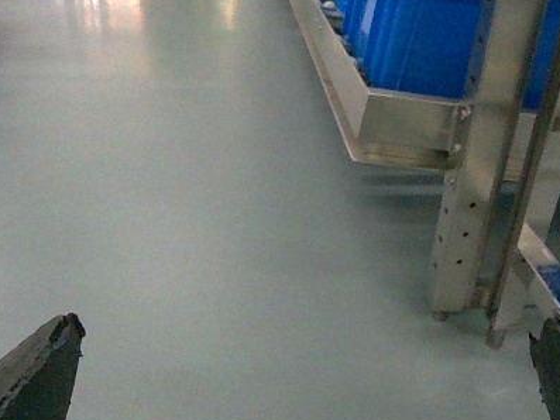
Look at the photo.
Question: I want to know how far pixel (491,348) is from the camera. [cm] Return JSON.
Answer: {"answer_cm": 89.0}

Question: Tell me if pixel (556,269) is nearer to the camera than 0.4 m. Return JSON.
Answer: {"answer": false}

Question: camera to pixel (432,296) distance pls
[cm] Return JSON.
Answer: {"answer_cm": 91.2}

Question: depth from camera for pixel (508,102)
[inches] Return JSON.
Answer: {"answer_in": 28.8}

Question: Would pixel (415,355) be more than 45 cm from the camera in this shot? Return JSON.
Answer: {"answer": true}

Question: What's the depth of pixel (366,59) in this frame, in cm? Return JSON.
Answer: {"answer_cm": 88.2}

